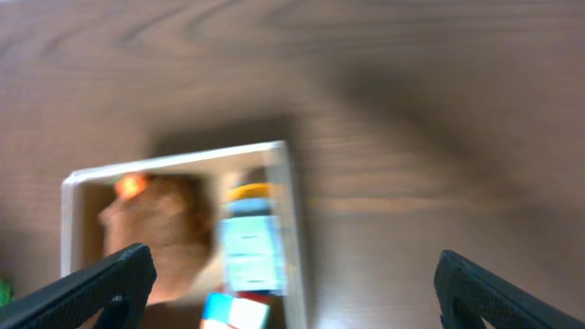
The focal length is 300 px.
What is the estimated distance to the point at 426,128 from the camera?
1.054ft

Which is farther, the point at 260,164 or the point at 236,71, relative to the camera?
the point at 236,71

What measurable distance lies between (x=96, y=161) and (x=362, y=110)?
32.9 cm

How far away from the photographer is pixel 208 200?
33.9 cm

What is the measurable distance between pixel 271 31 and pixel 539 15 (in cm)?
30.1

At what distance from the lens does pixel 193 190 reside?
1.100ft

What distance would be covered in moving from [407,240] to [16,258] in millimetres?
459

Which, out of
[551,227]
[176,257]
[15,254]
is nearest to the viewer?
[176,257]

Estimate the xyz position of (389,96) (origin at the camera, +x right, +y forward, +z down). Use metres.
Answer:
(0.112, 0.333, -0.075)

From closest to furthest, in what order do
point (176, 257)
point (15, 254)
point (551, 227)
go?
point (176, 257), point (551, 227), point (15, 254)

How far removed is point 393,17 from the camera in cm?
34.7

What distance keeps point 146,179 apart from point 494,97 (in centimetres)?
36.3

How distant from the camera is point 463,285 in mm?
79

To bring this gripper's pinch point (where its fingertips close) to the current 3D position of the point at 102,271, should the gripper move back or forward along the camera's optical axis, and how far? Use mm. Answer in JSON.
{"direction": "back", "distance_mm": 18}

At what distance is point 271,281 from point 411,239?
0.501ft

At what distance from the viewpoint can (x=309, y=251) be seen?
1.038 ft

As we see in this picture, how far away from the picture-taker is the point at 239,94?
35.6 centimetres

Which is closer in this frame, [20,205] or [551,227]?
[551,227]

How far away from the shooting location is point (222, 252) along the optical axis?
1.074 ft

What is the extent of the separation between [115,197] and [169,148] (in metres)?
0.087

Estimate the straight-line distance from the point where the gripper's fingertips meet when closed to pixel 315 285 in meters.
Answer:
0.235

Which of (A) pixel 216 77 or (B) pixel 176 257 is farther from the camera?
(A) pixel 216 77

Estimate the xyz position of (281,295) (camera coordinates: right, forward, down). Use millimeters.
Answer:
(-9, 307, 138)

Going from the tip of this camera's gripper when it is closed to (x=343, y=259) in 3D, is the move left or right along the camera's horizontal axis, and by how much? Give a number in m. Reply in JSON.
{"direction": "right", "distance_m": 0.056}

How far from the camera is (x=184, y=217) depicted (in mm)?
269

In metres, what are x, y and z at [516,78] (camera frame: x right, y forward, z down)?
(0.246, 0.318, -0.092)

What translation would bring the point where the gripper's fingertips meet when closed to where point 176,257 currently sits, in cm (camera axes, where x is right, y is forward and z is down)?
(-9.9, 16.4, 4.8)
